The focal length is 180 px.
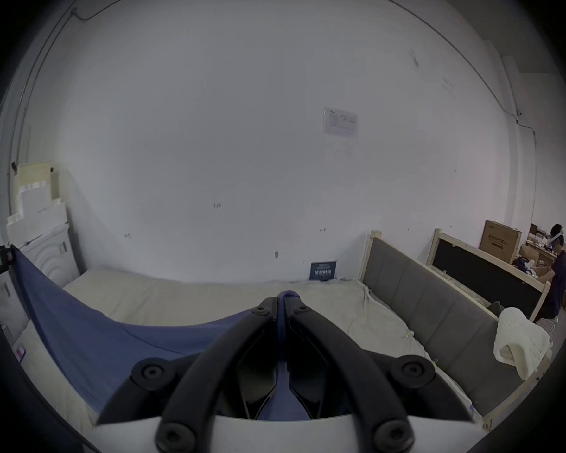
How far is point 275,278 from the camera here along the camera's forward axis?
1101 mm

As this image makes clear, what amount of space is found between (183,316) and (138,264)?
1.888ft

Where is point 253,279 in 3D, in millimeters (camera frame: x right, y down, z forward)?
(-183, 330, 1080)

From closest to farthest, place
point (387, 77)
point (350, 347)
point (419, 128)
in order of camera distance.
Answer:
point (350, 347) → point (387, 77) → point (419, 128)

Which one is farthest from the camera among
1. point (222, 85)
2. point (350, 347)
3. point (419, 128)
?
point (419, 128)

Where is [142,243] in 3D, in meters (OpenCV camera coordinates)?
(-0.887, 0.115, 0.914)

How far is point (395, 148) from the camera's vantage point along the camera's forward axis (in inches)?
38.59

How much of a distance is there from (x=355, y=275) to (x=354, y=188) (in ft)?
1.996

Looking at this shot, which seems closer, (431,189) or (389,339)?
(389,339)

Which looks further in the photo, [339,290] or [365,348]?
[339,290]

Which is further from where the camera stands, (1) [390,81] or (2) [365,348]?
(1) [390,81]

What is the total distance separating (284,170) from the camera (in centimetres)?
93.2

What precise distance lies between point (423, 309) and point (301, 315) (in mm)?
823

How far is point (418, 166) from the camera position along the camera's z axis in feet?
3.419

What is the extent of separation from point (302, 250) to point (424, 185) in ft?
3.563

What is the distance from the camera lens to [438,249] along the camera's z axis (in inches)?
49.28

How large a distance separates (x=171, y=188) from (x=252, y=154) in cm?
49.4

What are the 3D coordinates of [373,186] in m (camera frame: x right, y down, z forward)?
(0.576, -0.249, 1.033)

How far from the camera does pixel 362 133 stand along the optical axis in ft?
3.045

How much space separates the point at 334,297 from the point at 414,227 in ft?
2.895

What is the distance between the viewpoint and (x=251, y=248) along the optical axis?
3.361ft

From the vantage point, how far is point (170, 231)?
925 mm

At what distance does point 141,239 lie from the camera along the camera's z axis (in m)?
0.907
